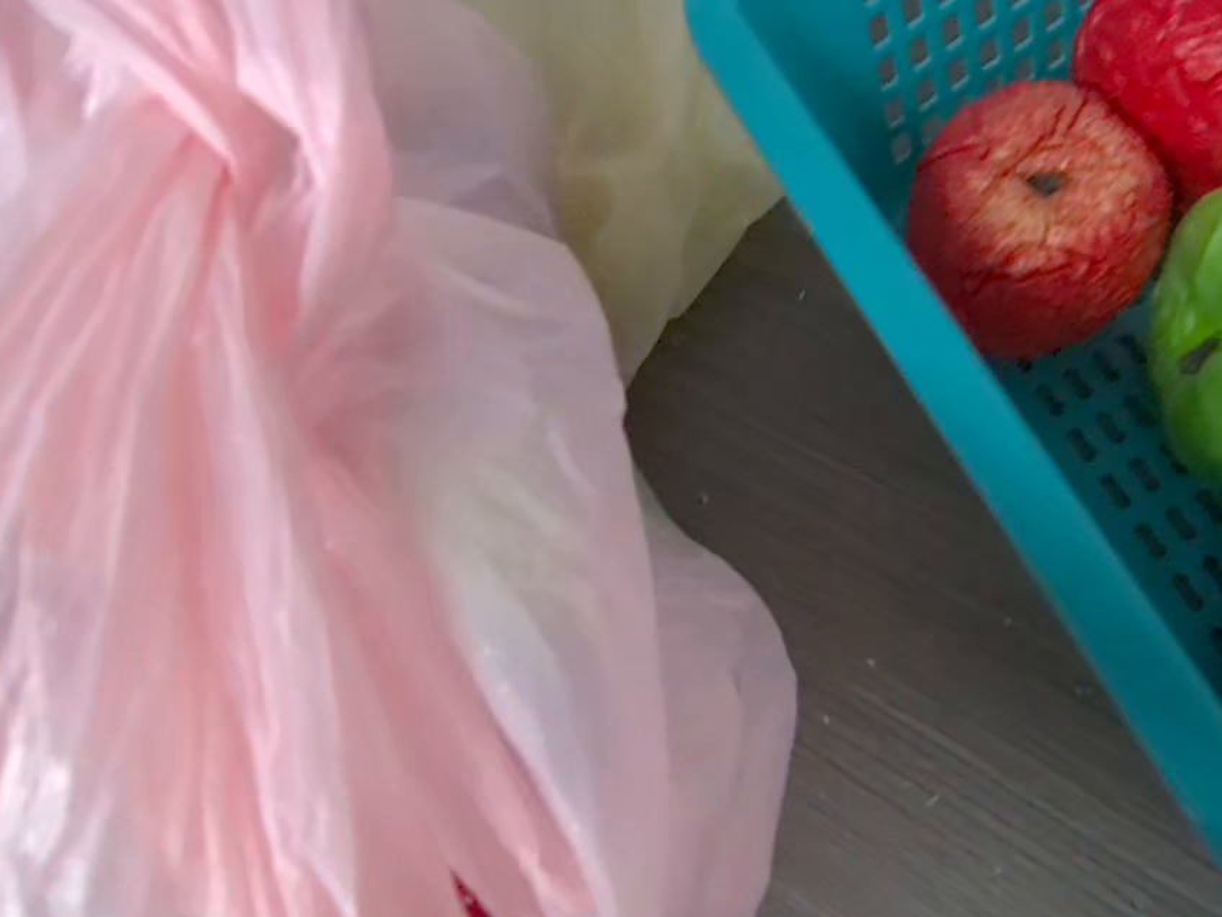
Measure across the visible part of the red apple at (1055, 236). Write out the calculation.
Physical size ≈ 6.3 cm
Opposite edges: (965, 108), (1113, 317)
Apparent size = sqrt((1113 - 965)^2 + (317 - 108)^2) = 256 px
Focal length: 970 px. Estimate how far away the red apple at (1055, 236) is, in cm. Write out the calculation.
Depth = focal length * physical size / apparent size = 970 * 6.3 / 256 = 23.9 cm
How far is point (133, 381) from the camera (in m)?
0.097
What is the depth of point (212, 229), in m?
0.104
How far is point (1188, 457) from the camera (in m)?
0.235
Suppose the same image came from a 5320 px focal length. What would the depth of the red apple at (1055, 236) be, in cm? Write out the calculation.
Depth = focal length * physical size / apparent size = 5320 * 6.3 / 256 = 130.9 cm
